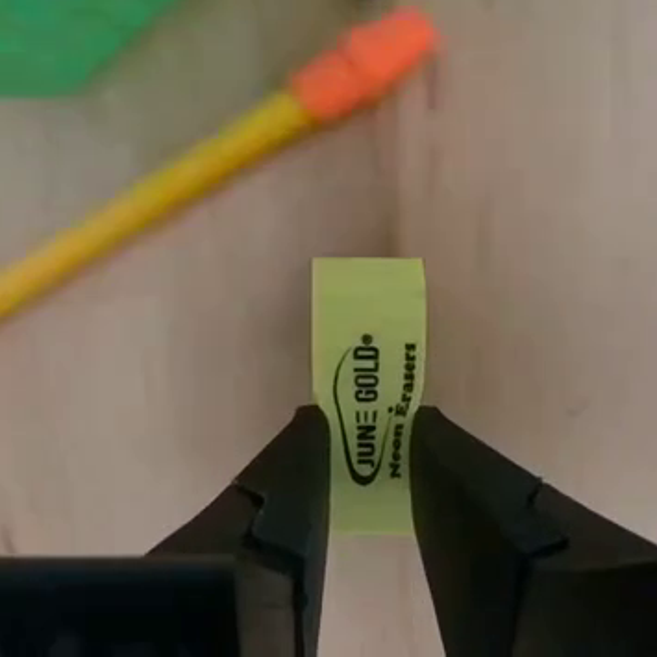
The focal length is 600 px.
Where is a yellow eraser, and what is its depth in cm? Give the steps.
Pixel: (369, 289)
Opposite edges: (368, 260), (368, 532)
Span in pixels = 532 - 260 = 272 px
Actual span ≈ 4.5 cm
Distance from the camera = focal length * actual span / span in pixels = 600 * 4.5 / 272 = 9.9 cm
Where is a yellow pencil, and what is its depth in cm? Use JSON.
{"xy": [352, 73], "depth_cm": 10.4}
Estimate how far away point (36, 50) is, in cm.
8.8
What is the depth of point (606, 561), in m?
0.06
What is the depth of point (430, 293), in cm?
11.2
